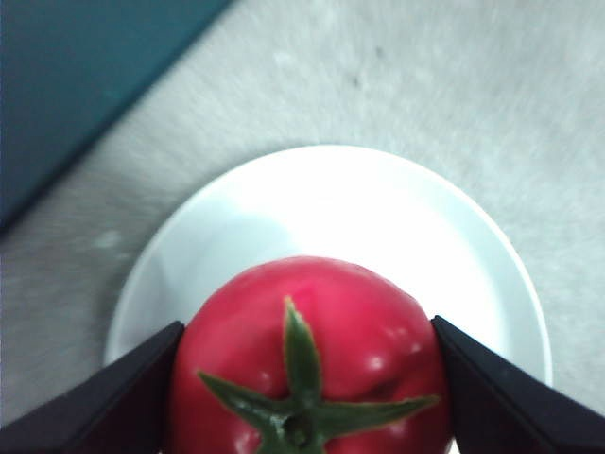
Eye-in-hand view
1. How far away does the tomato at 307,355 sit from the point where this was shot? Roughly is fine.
10 cm
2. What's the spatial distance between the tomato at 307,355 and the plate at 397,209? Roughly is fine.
13 cm
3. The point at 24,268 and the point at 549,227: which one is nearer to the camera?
the point at 24,268
